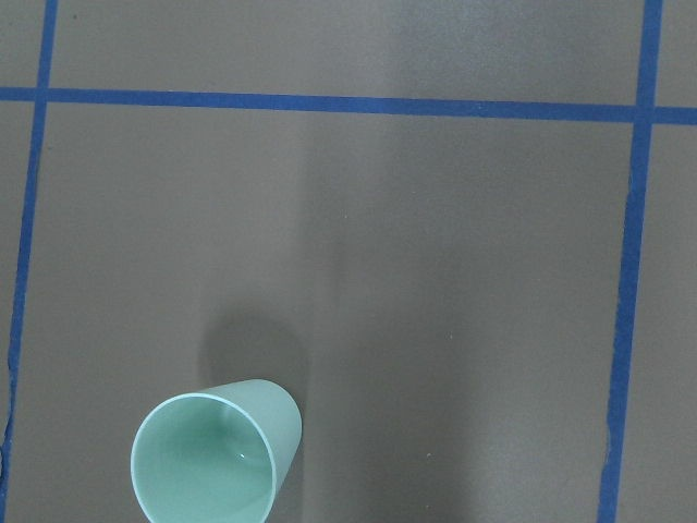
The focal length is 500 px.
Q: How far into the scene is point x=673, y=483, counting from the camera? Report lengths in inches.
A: 11.3in
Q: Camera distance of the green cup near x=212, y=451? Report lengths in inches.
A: 12.5in
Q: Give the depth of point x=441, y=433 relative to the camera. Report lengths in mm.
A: 310mm
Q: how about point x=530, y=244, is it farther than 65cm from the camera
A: Nope
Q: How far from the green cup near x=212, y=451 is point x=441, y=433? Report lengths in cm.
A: 14.4cm
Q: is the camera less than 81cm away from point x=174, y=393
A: Yep
